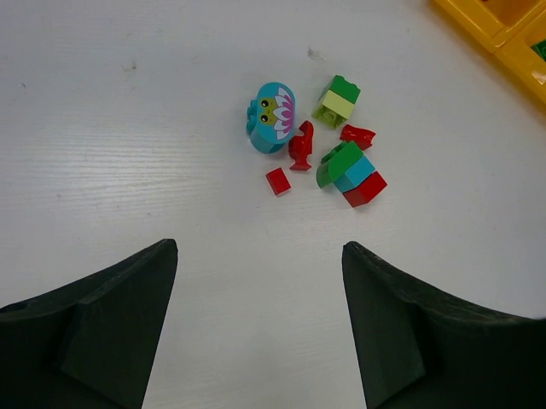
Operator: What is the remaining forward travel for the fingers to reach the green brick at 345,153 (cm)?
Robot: about 17.2 cm
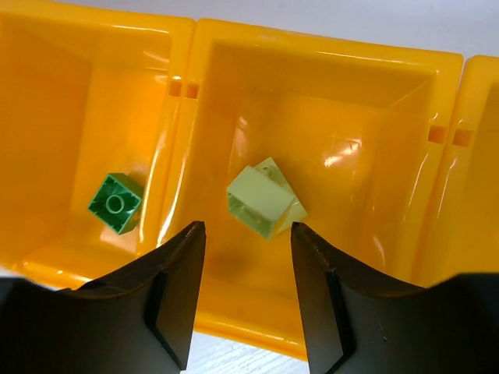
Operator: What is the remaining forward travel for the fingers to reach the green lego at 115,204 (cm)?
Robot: about 4.9 cm
